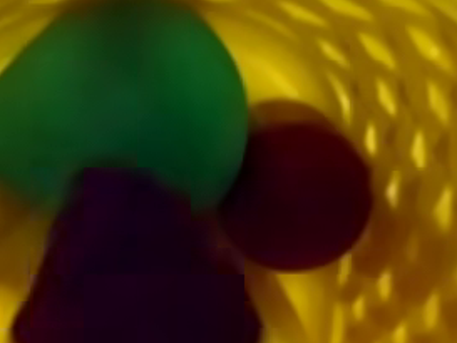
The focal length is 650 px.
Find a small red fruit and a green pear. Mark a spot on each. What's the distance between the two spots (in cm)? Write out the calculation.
Small red fruit: pixel (297, 188), depth ≈ 18.7 cm
Green pear: pixel (111, 94), depth ≈ 15.9 cm
Gap in the image plane ≈ 5.5 cm
Depth gap = 18.7 - 15.9 = 2.8 cm
Total distance = √(gap in the image plane² + depth gap²) = √(5.5² + 2.8²) = 6.2 cm
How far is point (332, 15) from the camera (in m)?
0.16
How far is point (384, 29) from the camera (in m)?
0.15
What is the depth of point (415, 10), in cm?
13.1
